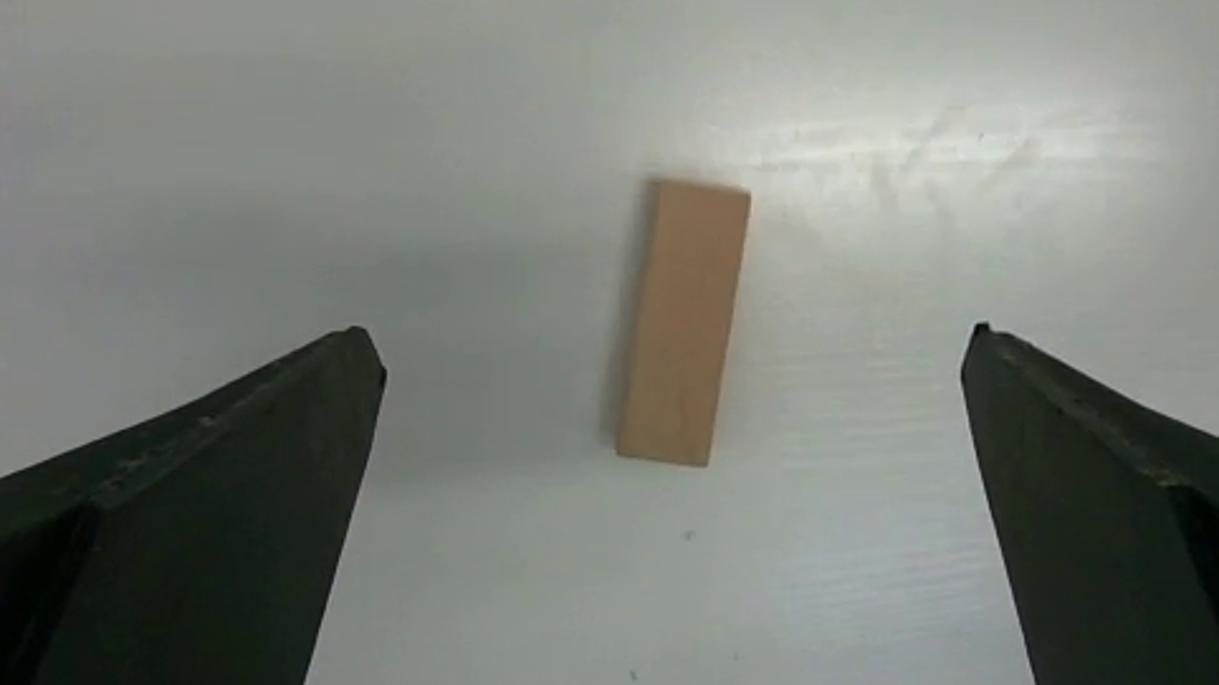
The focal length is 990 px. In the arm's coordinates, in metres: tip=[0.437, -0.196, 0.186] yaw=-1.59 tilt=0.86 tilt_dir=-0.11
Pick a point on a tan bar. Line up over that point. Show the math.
Tan bar: at (696, 228)
Going straight down, the gripper lands at: (629, 276)
Gap right in the picture ~ 0.022 m
Gap up in the picture ~ 0.015 m
Picture right, in the arm's axes = (cos(yaw), sin(yaw)) = (cos(-1.59), sin(-1.59)) = (-0.019, -1.000)
Picture up, in the arm's axes = (-sin(yaw), cos(yaw)) = (1.000, -0.019)
Move = gap right * picture right + gap up * picture up = 0.022 * (-0.019, -1.000) + 0.015 * (1.000, -0.019) = (0.015, -0.022) m
Target = tip + move = (0.437, -0.196) + (0.015, -0.022) = (0.452, -0.218) m
Length of the move = sqrt(0.015**2 + (-0.022)**2) = 0.027 m
Lined up already (within 0.02 m)? 0.027 >= 0.02, so no
